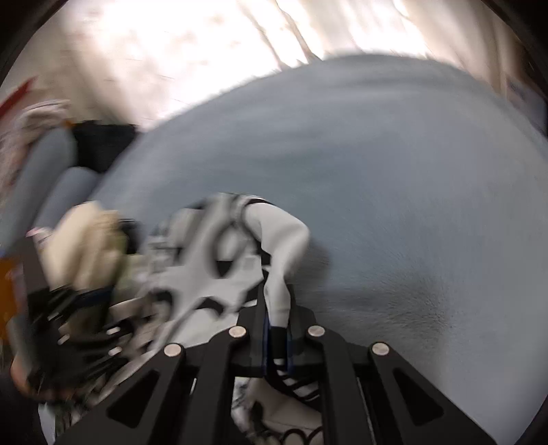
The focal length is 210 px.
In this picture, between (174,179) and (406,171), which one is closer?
(406,171)

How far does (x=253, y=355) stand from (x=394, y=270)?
11.6 centimetres

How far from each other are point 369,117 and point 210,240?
257 millimetres

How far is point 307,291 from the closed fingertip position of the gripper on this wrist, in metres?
0.032

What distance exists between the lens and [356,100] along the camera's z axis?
0.273 meters

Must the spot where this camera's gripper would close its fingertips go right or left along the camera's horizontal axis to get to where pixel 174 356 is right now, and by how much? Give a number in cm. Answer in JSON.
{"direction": "left", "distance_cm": 3.9}

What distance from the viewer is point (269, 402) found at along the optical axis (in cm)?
9.9

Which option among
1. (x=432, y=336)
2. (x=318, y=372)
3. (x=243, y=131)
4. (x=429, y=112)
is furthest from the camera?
(x=243, y=131)

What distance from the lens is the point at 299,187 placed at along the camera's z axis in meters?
0.210

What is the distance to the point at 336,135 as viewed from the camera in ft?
0.776

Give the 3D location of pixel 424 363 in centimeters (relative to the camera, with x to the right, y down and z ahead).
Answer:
(9.7, 8.4, 9.0)

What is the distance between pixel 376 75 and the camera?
1.036 ft

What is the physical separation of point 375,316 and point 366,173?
0.136 metres

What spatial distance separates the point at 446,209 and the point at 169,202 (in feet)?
1.166

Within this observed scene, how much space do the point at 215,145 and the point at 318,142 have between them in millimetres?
194

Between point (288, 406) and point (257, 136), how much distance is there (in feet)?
1.089

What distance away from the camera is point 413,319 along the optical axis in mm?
110

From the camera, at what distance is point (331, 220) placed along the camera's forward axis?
176mm

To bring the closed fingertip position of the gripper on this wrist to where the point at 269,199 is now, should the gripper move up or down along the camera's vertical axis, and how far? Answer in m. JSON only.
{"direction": "up", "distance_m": 0.073}

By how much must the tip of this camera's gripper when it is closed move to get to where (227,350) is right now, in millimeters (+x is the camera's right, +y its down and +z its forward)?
(-18, 6, -62)

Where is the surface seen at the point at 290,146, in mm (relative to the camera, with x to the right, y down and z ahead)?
(20, -114, 255)

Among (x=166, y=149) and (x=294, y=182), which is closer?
(x=294, y=182)

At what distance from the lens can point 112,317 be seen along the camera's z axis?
153 mm

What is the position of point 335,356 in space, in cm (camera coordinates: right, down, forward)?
(2.1, 4.3, 6.3)

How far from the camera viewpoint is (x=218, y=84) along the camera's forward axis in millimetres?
710

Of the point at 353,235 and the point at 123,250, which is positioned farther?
the point at 123,250

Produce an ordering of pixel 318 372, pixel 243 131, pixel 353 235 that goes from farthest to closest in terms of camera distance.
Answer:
pixel 243 131
pixel 353 235
pixel 318 372
